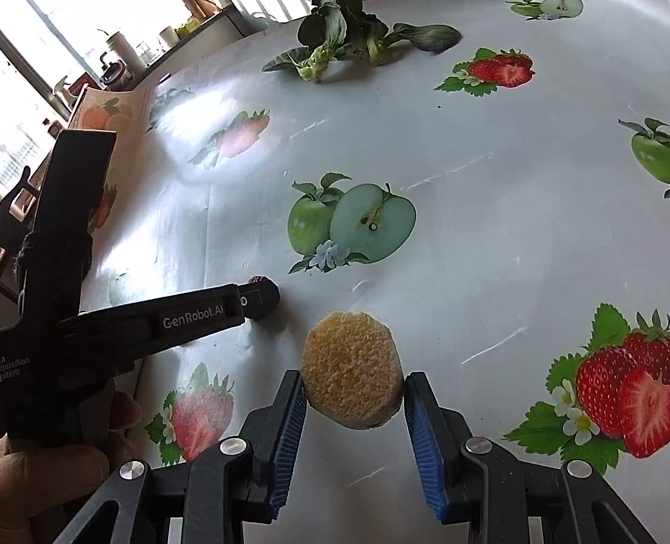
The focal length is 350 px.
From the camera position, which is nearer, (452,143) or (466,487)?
(466,487)

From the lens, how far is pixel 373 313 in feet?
0.635

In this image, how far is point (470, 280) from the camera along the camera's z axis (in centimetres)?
17.5

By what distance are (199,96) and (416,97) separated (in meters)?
0.297

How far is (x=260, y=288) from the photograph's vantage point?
0.676ft

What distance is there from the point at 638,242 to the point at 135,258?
427 mm

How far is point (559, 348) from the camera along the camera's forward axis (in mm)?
133

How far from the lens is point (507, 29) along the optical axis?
0.864 ft

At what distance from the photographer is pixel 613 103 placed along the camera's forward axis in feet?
0.578

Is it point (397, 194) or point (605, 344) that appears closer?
point (605, 344)

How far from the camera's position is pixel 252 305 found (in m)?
0.194

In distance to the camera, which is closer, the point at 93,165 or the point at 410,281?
the point at 93,165

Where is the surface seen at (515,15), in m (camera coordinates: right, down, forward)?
(0.197, -0.295, 0.272)

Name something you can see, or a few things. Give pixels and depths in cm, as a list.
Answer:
- pale cut fruit slice [353,383]: 10.8 cm

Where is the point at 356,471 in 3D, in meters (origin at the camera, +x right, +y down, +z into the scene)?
(0.010, 0.096, 0.148)

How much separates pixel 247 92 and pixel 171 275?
227mm

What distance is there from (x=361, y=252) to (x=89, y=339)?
16.2cm

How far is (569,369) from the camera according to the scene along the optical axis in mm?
125
